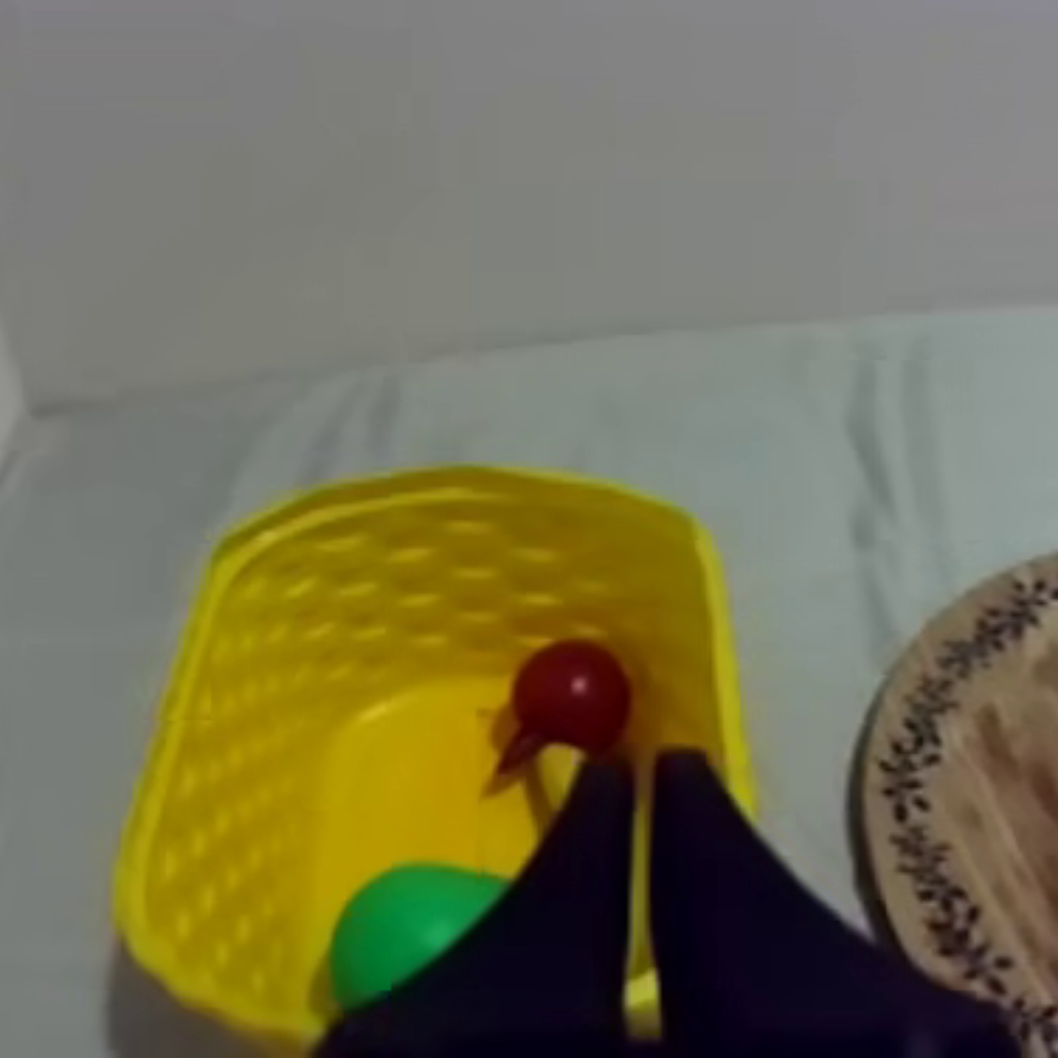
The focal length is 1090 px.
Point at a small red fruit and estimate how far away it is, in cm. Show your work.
Location: (572, 690)
Edges: (536, 651), (564, 743)
Size in pixels = √((564 - 536)² + (743 - 651)²) = 96 px
Actual size ≈ 3.7 cm
Distance = focal length × actual size / size in pixels = 1090 × 3.7 / 96 = 42.0 cm
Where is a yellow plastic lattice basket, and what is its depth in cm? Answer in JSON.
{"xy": [277, 763], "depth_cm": 39.8}
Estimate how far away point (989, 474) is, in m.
0.55
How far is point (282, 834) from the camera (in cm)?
38.9
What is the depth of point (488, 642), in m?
0.46
